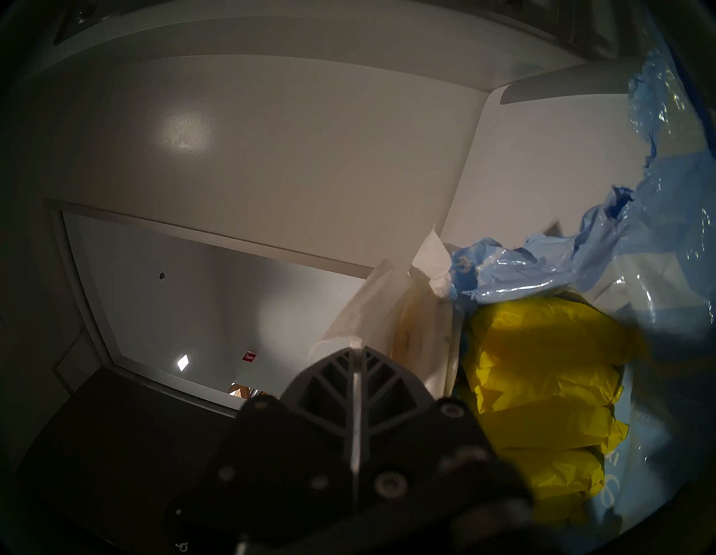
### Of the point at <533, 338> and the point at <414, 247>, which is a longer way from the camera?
The point at <414, 247>

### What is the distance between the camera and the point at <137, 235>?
About 1.64 m

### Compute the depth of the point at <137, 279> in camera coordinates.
About 1.74 m

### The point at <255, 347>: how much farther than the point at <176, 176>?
About 2.49 m

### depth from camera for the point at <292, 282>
About 2.64 m

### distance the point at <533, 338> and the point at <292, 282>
About 2.62 m

